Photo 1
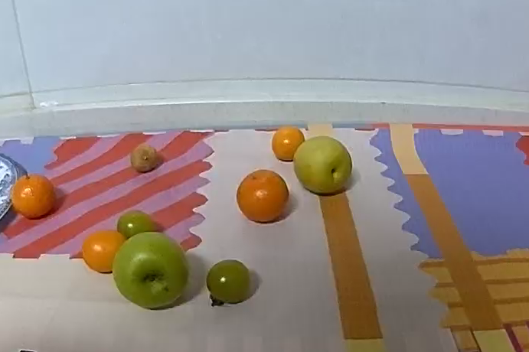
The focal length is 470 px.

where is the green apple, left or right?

left

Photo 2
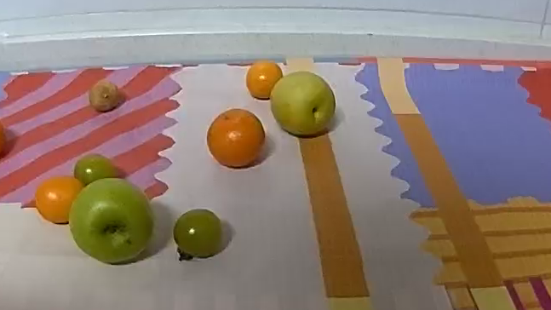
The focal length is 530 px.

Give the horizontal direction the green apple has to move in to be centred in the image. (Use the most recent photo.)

right

